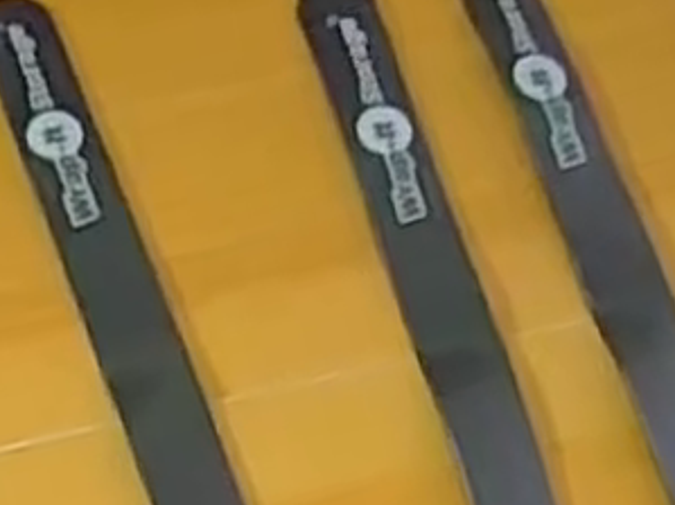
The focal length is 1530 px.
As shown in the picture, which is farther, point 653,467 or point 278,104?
point 278,104

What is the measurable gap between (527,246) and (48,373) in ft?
0.367

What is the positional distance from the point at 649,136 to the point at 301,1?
3.55 inches

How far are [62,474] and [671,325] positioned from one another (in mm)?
139

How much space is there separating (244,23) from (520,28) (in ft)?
0.219

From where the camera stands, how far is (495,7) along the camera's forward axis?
14.78 inches

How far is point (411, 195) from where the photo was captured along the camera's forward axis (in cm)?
35.4

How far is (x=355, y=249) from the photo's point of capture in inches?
13.75

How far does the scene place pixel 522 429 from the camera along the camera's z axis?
13.11 inches

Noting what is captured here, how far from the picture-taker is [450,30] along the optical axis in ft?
1.225

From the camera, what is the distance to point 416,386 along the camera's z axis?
0.335 meters

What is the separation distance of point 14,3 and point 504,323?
142mm

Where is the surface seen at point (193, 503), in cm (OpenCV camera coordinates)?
(-3.1, 5.4, 32.3)

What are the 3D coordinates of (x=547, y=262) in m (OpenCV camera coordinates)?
(0.048, 0.002, 0.349)

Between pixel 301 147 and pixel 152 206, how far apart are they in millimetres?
38

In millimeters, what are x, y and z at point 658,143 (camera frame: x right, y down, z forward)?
(75, -26, 362)

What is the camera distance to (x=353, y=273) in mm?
347

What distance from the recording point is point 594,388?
336 mm

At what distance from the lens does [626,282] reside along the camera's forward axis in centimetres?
34.7

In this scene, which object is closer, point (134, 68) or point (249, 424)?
point (249, 424)

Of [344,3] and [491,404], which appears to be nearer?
[491,404]
